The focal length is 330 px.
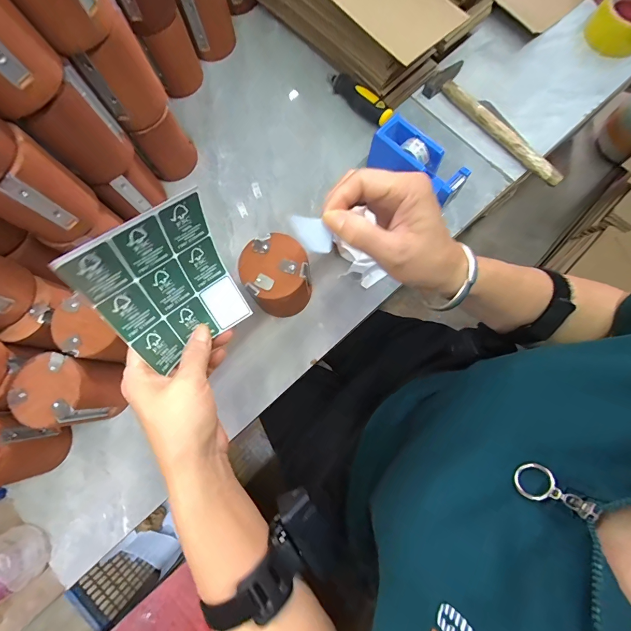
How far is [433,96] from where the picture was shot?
1.699 feet

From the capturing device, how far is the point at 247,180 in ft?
1.64

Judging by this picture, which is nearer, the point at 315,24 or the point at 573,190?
the point at 315,24

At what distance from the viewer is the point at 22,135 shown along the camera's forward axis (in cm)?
29.8

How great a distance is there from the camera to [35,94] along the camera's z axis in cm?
28.5

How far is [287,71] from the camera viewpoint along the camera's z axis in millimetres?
537

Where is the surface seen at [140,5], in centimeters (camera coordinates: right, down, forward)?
(-21.9, -38.9, 41.5)

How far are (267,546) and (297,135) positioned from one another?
0.53 m

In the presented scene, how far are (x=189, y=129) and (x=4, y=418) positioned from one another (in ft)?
1.53

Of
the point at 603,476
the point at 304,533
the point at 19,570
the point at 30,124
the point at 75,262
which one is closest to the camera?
the point at 603,476

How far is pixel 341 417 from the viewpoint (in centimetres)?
56.5

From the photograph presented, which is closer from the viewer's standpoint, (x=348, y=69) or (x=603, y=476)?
(x=603, y=476)

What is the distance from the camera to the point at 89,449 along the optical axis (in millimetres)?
435

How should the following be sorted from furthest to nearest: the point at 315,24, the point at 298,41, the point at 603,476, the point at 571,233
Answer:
the point at 571,233 > the point at 298,41 > the point at 315,24 > the point at 603,476

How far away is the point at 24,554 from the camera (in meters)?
0.38

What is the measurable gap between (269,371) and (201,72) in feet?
1.61

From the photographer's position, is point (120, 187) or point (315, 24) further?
point (315, 24)

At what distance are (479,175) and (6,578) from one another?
772mm

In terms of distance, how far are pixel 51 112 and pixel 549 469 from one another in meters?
0.48

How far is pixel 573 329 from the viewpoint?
307mm

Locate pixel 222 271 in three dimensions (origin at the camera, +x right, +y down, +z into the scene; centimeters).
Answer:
(-8.5, -4.0, 30.4)

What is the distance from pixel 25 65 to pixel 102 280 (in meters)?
0.21

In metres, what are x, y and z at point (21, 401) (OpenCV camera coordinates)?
(-0.307, 0.090, 0.346)
